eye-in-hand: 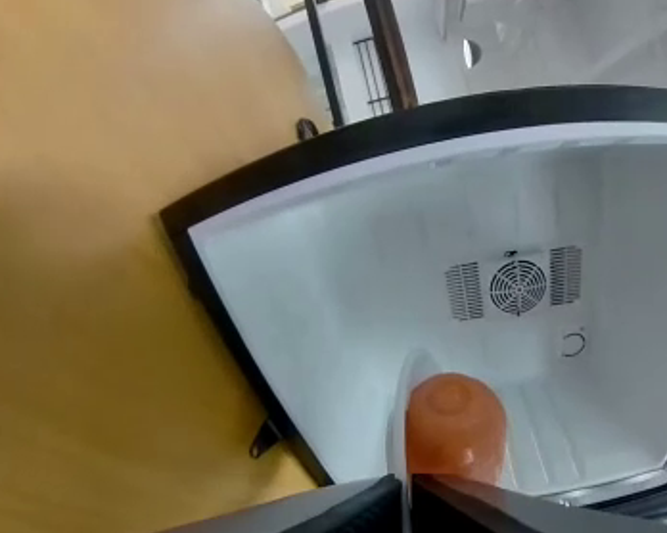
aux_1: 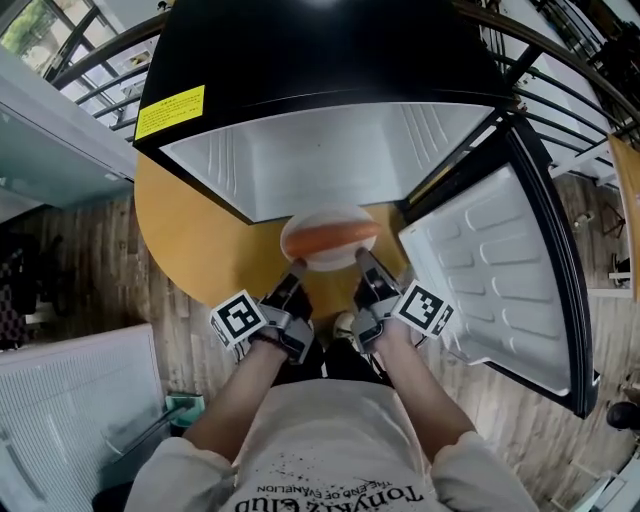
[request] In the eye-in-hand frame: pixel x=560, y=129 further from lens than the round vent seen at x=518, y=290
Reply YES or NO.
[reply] NO
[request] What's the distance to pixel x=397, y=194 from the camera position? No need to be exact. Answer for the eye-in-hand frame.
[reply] Approx. 36 cm
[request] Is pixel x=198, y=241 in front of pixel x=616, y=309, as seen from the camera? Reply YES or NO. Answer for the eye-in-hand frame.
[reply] YES
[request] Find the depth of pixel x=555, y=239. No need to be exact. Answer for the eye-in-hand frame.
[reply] Approx. 31 cm
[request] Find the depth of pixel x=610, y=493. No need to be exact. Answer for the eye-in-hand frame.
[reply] Approx. 16 cm
